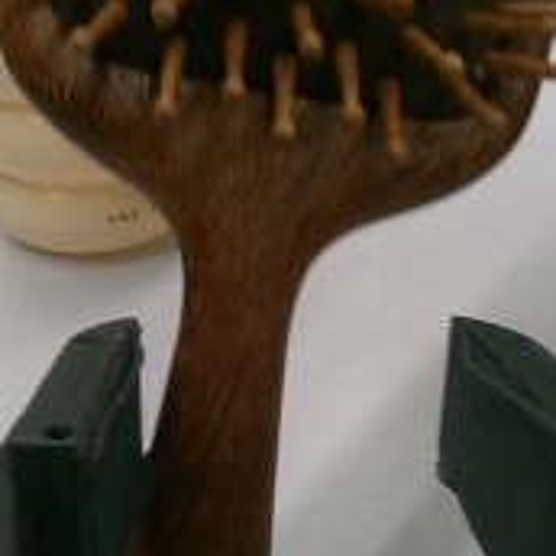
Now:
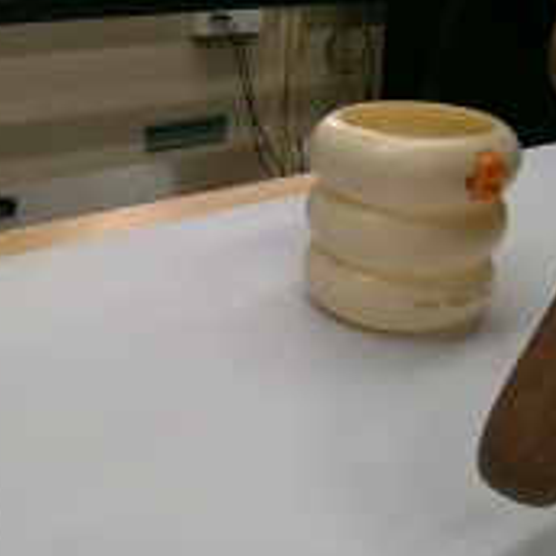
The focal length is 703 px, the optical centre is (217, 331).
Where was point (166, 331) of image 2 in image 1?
out of view
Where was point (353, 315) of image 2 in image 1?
[46, 243]
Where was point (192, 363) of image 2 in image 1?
out of view
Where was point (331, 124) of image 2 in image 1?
out of view
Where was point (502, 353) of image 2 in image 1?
hidden
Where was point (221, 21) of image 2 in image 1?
out of view
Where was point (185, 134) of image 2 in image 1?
out of view
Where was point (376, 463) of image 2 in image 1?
hidden
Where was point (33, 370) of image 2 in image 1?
out of view
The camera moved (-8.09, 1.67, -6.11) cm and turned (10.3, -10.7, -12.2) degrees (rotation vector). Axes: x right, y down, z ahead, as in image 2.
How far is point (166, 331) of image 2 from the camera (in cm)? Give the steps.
Same point in image 1: out of view, so can't triangulate
Estimated depth ≈ 36.1 cm
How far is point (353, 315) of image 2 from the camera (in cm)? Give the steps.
Same point in image 1: (46, 243)
Lens distortion: small
Corrected for the turn = (46, 243) rotated by (-10.3, 10.7, 12.2) degrees = (189, 351)
Disparity in x = 189 - 353 = -164 px
Pixels from centre = 189 - 217 = -28 px
Depth = (focal length × move right - pixels from centre × move ahead) / disparity = (703 × (-8.09) - (-28) × (-6.11)) / (-164) = (-5687.27 - 171.08) / (-164) = -5858.35 / (-164) = 35.7 cm
